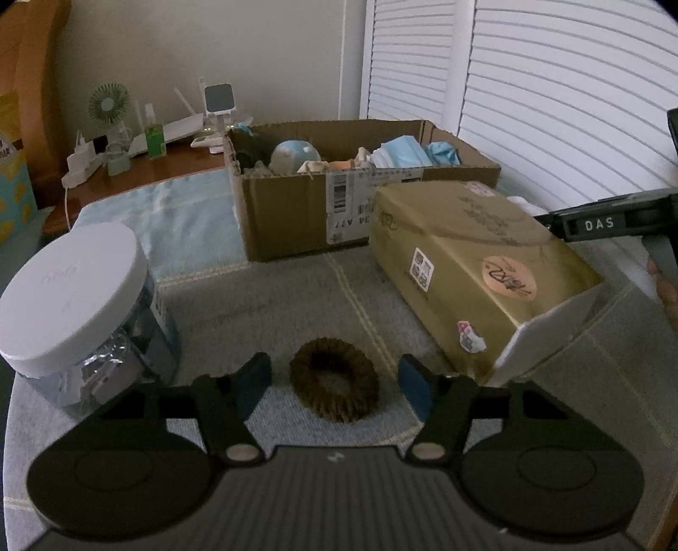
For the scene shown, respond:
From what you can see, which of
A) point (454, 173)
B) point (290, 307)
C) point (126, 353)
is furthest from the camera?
point (454, 173)

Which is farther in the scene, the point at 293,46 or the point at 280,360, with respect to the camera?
the point at 293,46

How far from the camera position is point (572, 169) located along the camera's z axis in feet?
0.965

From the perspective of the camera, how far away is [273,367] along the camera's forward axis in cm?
16.3

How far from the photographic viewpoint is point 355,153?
0.325 meters

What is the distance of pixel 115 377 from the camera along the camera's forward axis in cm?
11.2

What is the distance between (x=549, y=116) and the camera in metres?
0.301

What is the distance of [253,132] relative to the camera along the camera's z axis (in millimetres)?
276

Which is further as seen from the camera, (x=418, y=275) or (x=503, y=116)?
(x=503, y=116)

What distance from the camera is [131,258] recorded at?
12.0cm

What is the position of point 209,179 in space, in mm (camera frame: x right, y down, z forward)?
(-151, -125, 340)

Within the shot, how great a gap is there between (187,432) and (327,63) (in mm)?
956

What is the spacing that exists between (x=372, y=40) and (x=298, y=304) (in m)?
0.853

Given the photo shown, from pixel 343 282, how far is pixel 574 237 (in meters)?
0.160

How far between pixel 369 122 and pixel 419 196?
173 millimetres

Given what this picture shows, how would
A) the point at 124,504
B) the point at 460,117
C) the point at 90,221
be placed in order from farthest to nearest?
the point at 460,117, the point at 90,221, the point at 124,504

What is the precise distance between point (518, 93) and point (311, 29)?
0.652 meters

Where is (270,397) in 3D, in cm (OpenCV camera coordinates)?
(-3.3, 5.7, 15.0)

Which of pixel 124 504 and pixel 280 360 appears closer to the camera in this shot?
pixel 124 504

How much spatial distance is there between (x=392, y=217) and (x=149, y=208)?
0.262 meters

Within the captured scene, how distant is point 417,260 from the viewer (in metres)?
0.173

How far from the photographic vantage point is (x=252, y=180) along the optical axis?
17.9cm

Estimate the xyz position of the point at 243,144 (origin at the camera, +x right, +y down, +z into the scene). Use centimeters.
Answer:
(-9.1, -13.8, 28.0)
